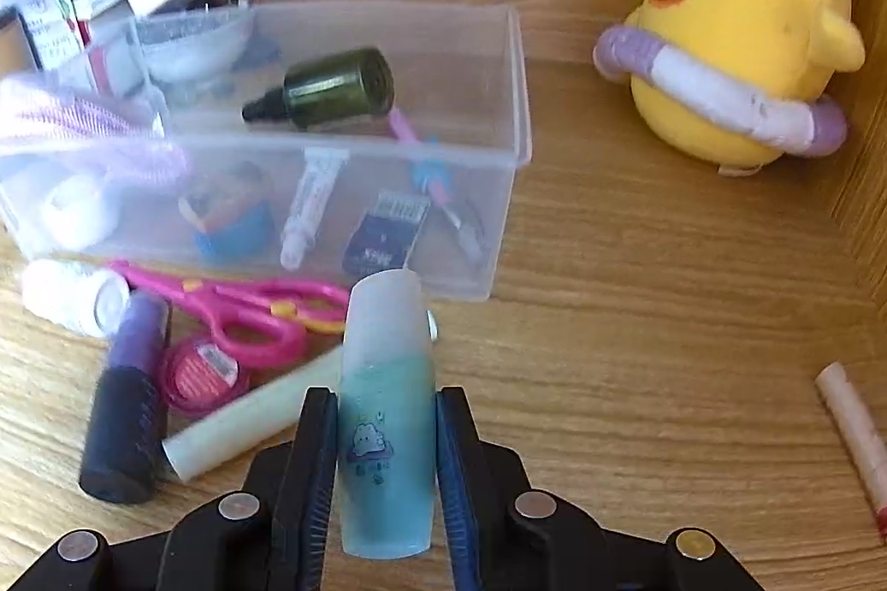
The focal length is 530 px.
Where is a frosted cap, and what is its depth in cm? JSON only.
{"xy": [388, 319], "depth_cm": 13.2}
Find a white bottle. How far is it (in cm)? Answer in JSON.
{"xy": [73, 294], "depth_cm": 19.7}
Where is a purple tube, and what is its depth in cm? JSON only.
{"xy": [127, 392], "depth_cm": 16.6}
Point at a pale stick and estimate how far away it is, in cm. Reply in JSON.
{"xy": [251, 418], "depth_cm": 16.9}
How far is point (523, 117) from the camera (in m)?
0.179
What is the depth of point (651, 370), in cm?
18.6
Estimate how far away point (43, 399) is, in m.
0.190
